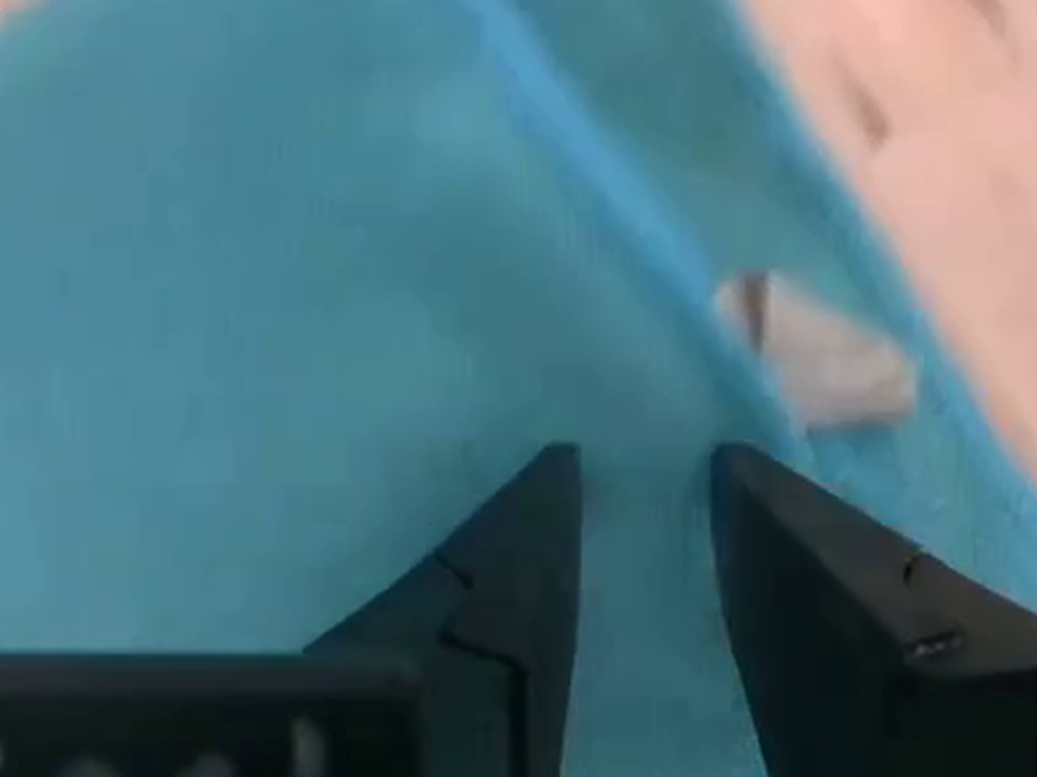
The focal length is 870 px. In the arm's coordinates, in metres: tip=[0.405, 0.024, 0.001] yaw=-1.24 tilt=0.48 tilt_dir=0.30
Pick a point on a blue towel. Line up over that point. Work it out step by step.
Blue towel: at (162, 322)
Going straight down, the gripper lands at: (633, 468)
Error right in the image ≈ -0.068 m
Error up in the image ≈ 0.020 m
Image right, in the arm's axes = (cos(yaw), sin(yaw)) = (cos(-1.24), sin(-1.24)) = (0.325, -0.946)
Image up, in the arm's axes = (-sin(yaw), cos(yaw)) = (0.946, 0.325)
Move = error right × image right + error up × image up = -0.068 × (0.325, -0.946) + 0.020 × (0.946, 0.325) = (-0.003, 0.071) m
New position = tip + move = (0.405, 0.024) + (-0.003, 0.071) = (0.402, 0.095) m
Distance to move = √((-0.003)² + 0.071²) = 0.071 m
Lined up before moving (within 0.02 m)? 0.071 ≥ 0.02, so no
